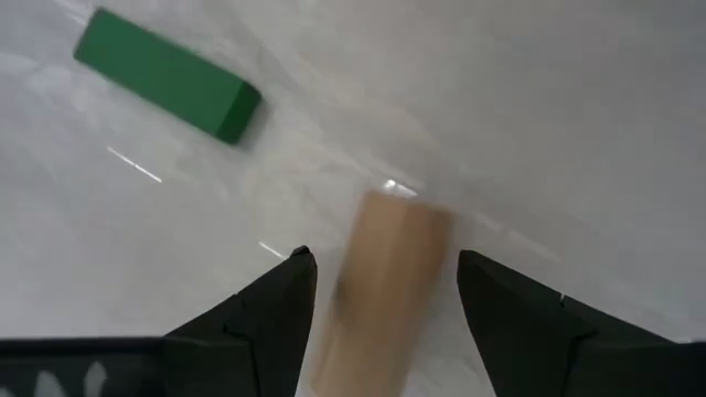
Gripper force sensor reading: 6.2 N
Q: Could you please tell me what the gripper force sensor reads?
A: It reads 6.2 N.
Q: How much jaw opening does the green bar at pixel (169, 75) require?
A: About 25 mm.
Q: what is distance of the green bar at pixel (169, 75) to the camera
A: About 142 mm.
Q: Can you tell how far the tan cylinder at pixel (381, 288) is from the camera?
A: About 119 mm.
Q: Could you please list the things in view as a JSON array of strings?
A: ["green block", "tan elongated object", "black gripper fingers", "pale shiny surface"]
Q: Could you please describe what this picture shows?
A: A black two-fingered gripper is positioned around a tan, elongated object on a pale, shiny surface, with a green block lying nearby.
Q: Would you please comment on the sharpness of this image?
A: The image is somewhat blurry, especially around the object between the gripper fingers.
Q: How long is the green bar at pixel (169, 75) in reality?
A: About 78 mm.
